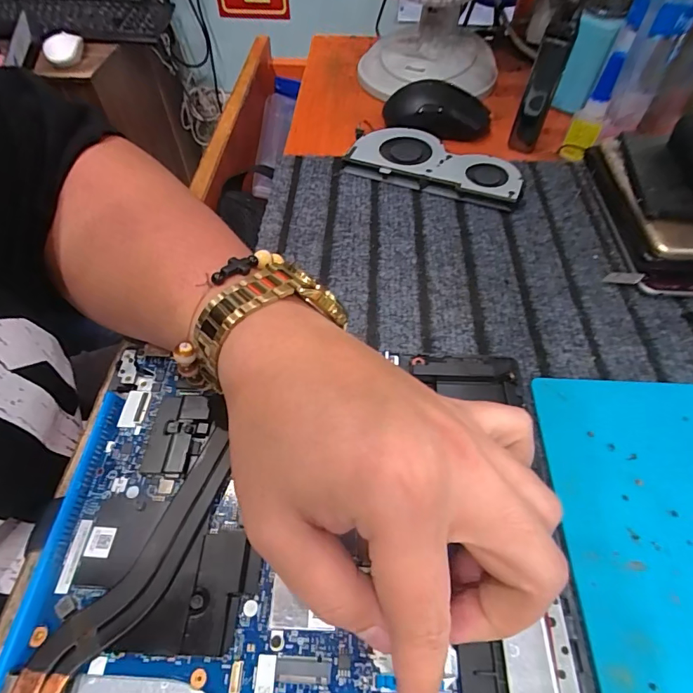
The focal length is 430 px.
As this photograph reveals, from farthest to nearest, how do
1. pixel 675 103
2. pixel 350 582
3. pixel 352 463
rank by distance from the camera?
pixel 675 103 > pixel 350 582 > pixel 352 463

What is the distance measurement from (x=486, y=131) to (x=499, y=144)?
1.8 cm

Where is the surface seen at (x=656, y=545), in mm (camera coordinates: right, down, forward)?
(147, 95, 203)

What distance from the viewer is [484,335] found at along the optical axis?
27.9 centimetres

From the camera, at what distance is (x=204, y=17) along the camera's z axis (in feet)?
3.524

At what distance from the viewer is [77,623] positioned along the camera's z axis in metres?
0.176

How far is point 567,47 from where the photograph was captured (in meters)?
0.351

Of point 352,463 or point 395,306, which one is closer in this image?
point 352,463

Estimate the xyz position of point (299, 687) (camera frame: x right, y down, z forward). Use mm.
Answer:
(-19, 134, 167)

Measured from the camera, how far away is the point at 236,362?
16.8 centimetres

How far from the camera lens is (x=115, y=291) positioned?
227 mm

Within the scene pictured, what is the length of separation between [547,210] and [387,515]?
31.6 cm

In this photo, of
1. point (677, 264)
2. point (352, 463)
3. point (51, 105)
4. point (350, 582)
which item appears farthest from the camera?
point (677, 264)

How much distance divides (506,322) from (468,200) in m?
0.128

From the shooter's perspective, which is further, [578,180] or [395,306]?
[578,180]

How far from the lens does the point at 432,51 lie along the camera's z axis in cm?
46.9

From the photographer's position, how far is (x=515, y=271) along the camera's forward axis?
31.3cm

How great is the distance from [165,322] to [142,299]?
21mm

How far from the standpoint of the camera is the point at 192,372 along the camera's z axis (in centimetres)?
20.4

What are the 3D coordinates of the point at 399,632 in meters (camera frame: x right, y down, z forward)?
(0.017, 0.090, 0.134)

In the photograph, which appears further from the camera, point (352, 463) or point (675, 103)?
point (675, 103)

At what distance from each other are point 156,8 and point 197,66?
0.147m

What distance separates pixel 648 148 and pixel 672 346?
176mm
